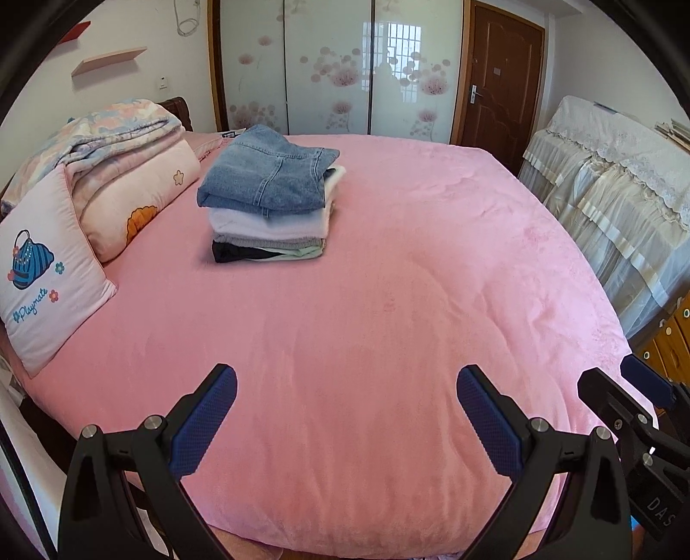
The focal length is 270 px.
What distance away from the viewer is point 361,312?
469 mm

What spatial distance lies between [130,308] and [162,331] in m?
0.147

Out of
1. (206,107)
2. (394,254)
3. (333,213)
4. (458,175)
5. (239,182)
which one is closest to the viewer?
(239,182)

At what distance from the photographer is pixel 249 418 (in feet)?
1.083

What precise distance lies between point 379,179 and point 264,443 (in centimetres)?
87.4

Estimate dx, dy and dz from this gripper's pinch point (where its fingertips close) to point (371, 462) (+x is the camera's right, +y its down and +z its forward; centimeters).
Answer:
(3.7, 18.8, 16.1)

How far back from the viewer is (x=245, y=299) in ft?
1.604

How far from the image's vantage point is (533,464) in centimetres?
4.7

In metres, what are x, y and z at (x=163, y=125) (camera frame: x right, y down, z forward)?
(-0.658, -0.608, 0.652)

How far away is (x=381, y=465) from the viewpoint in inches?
11.38

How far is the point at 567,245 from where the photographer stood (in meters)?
0.626

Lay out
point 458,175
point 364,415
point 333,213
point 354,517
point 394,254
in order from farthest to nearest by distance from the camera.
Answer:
point 458,175, point 333,213, point 394,254, point 364,415, point 354,517

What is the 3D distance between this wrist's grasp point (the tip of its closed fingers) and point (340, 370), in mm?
273

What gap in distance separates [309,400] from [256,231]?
359 mm

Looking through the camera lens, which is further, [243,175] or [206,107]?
[206,107]

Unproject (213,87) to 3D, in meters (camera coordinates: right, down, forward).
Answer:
(-1.156, -1.814, 1.614)

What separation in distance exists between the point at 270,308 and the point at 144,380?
10.87 inches

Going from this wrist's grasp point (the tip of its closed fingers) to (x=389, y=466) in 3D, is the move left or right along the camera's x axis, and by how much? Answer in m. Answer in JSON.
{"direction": "right", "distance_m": 0.059}

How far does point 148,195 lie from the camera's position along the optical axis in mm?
670

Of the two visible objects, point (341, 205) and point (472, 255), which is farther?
point (341, 205)

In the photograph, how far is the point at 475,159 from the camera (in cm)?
117.6

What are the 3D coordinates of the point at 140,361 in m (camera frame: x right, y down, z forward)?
(-0.374, 0.129, 0.370)

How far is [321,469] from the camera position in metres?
0.286

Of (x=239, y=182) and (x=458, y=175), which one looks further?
(x=458, y=175)

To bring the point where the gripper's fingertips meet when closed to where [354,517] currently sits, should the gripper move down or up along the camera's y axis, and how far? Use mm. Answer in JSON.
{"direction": "down", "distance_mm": 243}

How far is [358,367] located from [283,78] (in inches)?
90.62

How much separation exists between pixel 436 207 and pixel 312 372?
619 millimetres
